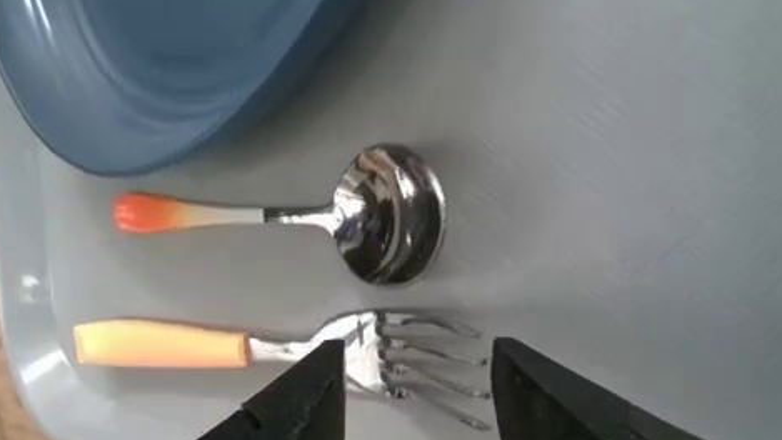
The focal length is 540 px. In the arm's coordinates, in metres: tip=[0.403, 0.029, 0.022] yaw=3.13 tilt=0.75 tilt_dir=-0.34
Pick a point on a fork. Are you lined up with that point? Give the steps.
Fork: at (391, 355)
Where the gripper would land if it went straight down: (498, 329)
Offset right in the picture ≈ -0.031 m
Offset up in the picture ≈ -0.012 m
Picture right, in the arm's axes = (cos(yaw), sin(yaw)) = (cos(3.13), sin(3.13)) = (-1.000, 0.012)
Picture up, in the arm's axes = (-sin(yaw), cos(yaw)) = (-0.012, -1.000)
Move = offset right * picture right + offset up * picture up = -0.031 * (-1.000, 0.012) + (-0.012) * (-0.012, -1.000) = (0.031, 0.012) m
Target = tip + move = (0.403, 0.029) + (0.031, 0.012) = (0.434, 0.041) m
Distance to move = sqrt(0.031^2 + 0.012^2) = 0.033 m
Lined up (within 0.02 m)? 0.033 >= 0.02, so no
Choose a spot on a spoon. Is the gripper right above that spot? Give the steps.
Spoon: at (384, 215)
Where the gripper would land if it went straight down: (498, 329)
Offset right in the picture ≈ -0.027 m
Offset up in the picture ≈ 0.027 m
Picture right, in the arm's axes = (cos(yaw), sin(yaw)) = (cos(3.13), sin(3.13)) = (-1.000, 0.012)
Picture up, in the arm's axes = (-sin(yaw), cos(yaw)) = (-0.012, -1.000)
Move = offset right * picture right + offset up * picture up = -0.027 * (-1.000, 0.012) + 0.027 * (-0.012, -1.000) = (0.027, -0.027) m
Target = tip + move = (0.403, 0.029) + (0.027, -0.027) = (0.430, 0.002) m
Distance to move = sqrt(0.027^2 + (-0.027)^2) = 0.038 m
Lined up (within 0.02 m)? 0.038 >= 0.02, so no
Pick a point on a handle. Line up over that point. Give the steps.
Handle: at (124, 342)
Where the gripper would land if it went straight down: (498, 329)
Offset right in the picture ≈ -0.161 m
Offset up in the picture ≈ -0.030 m
Picture right, in the arm's axes = (cos(yaw), sin(yaw)) = (cos(3.13), sin(3.13)) = (-1.000, 0.012)
Picture up, in the arm's axes = (-sin(yaw), cos(yaw)) = (-0.012, -1.000)
Move = offset right * picture right + offset up * picture up = -0.161 * (-1.000, 0.012) + (-0.030) * (-0.012, -1.000) = (0.161, 0.028) m
Target = tip + move = (0.403, 0.029) + (0.161, 0.028) = (0.564, 0.057) m
Distance to move = sqrt(0.161^2 + 0.028^2) = 0.163 m
Already lined up (within 0.02 m)? 0.163 >= 0.02, so no
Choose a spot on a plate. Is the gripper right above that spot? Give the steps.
Plate: at (150, 55)
Where the gripper would land if it went straight down: (498, 329)
Offset right in the picture ≈ -0.138 m
Offset up in the picture ≈ 0.082 m
Picture right, in the arm's axes = (cos(yaw), sin(yaw)) = (cos(3.13), sin(3.13)) = (-1.000, 0.012)
Picture up, in the arm's axes = (-sin(yaw), cos(yaw)) = (-0.012, -1.000)
Move = offset right * picture right + offset up * picture up = -0.138 * (-1.000, 0.012) + 0.082 * (-0.012, -1.000) = (0.137, -0.084) m
Target = tip + move = (0.403, 0.029) + (0.137, -0.084) = (0.540, -0.055) m
Distance to move = sqrt(0.137^2 + (-0.084)^2) = 0.161 m
Lined up (within 0.02 m)? 0.161 >= 0.02, so no
